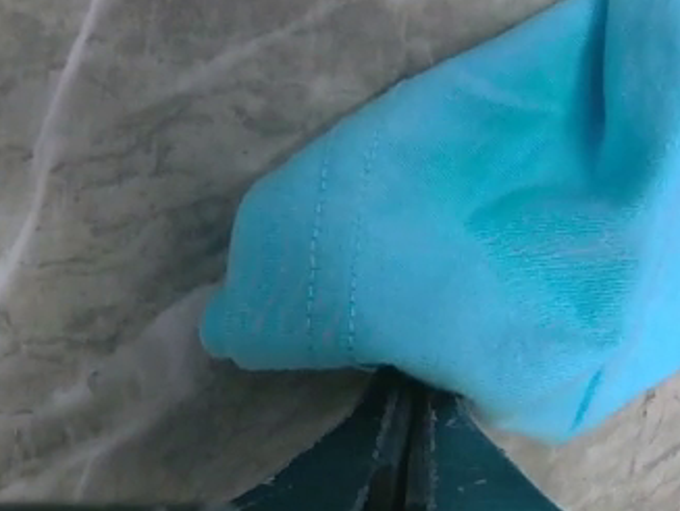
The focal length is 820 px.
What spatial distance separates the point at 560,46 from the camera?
140 millimetres

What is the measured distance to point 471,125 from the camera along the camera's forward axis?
0.134 meters

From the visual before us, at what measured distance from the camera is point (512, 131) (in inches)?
5.44

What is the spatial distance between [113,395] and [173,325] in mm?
14

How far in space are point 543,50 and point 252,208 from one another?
5.8 centimetres

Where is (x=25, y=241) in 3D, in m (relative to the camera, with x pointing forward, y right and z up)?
(0.119, -0.043, 0.002)

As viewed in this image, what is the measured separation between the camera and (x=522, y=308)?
0.130 metres

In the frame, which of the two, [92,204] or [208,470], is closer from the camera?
[92,204]

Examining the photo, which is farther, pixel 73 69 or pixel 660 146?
pixel 660 146

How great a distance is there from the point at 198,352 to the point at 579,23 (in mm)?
86

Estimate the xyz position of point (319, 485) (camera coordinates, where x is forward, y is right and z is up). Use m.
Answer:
(0.086, -0.002, -0.024)

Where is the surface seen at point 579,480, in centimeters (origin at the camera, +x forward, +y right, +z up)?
(18.5, 5.6, -5.3)

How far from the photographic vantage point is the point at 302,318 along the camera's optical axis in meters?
0.123

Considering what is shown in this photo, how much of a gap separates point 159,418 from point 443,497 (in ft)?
0.217

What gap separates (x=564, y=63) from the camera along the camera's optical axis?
14.1cm

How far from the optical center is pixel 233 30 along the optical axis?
122 mm

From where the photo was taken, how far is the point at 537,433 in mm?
161

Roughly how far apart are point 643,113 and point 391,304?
57 millimetres

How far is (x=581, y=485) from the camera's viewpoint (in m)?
0.186

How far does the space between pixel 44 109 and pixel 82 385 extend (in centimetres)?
4.1
